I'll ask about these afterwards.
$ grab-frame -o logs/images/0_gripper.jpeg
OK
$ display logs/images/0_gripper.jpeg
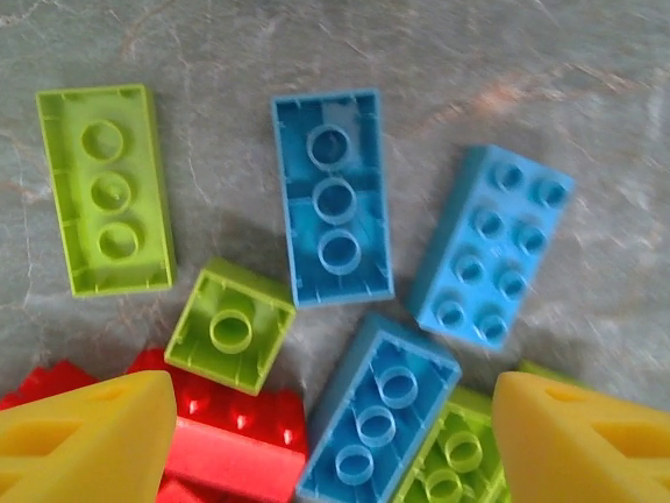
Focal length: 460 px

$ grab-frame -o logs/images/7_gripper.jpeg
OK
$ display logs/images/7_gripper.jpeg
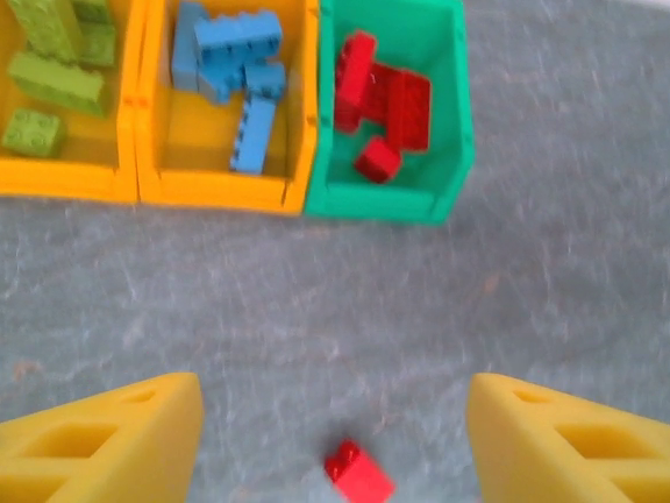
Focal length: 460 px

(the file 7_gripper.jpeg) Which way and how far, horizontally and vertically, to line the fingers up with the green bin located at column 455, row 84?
right: 96 millimetres, up: 14 millimetres
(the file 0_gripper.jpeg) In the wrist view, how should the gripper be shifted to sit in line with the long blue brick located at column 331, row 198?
left: 1 millimetre, up: 18 millimetres
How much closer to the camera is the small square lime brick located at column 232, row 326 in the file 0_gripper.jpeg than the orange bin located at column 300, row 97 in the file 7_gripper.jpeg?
191 millimetres
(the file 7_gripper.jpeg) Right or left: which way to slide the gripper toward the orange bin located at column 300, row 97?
left
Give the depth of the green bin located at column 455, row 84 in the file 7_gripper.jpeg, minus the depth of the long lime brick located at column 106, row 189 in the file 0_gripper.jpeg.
216 millimetres
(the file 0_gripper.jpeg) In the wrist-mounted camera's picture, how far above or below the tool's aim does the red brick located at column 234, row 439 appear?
down: 49 millimetres
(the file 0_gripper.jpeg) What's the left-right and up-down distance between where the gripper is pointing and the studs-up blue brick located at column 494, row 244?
right: 53 millimetres, up: 1 millimetre
